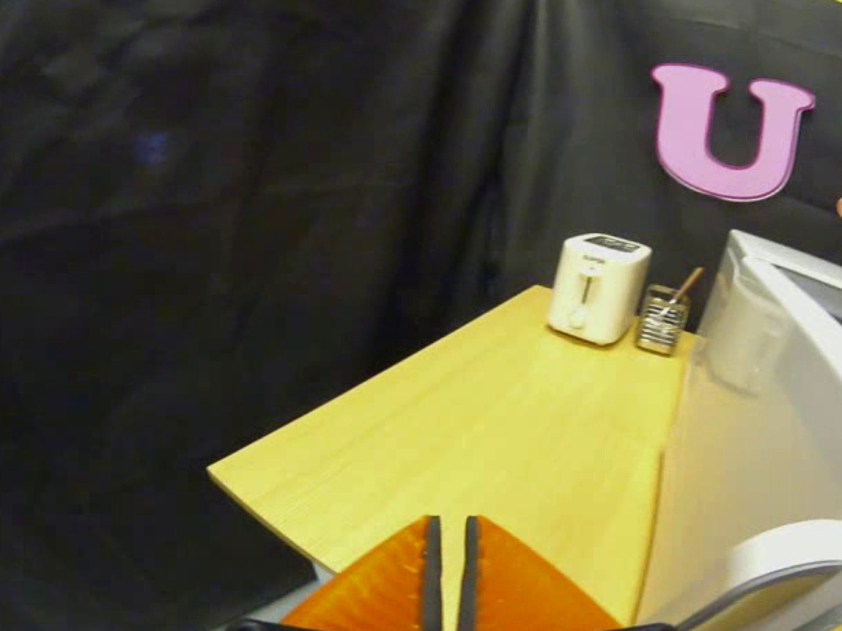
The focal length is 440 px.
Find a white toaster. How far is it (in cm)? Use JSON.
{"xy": [597, 287], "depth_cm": 60.4}
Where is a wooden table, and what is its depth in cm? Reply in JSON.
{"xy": [476, 438], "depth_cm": 41.1}
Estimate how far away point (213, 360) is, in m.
0.495
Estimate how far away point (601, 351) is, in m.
0.620
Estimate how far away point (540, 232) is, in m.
0.880
